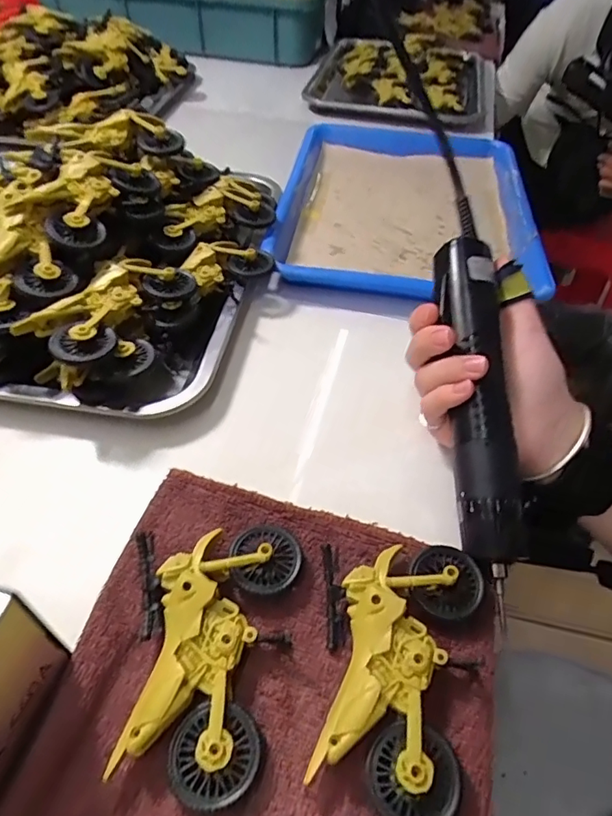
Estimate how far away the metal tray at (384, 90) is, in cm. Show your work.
Edge pixels: (306, 83), (493, 107)
Real span ≈ 29.0 cm
Span in the image = √((493 − 306)² + (107 − 83)²) = 189 px
Focal length ≈ 510 px
Distance from the camera = focal length × real span ÷ span in the image = 510 × 29.0 ÷ 189 = 78.3 cm
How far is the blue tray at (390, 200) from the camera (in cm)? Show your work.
Edge pixels: (262, 244), (552, 275)
Real span ≈ 31.2 cm
Span in the image = √((552 − 262)² + (275 − 244)²) = 292 px
Distance from the camera = focal length × real span ÷ span in the image = 510 × 31.2 ÷ 292 = 54.5 cm
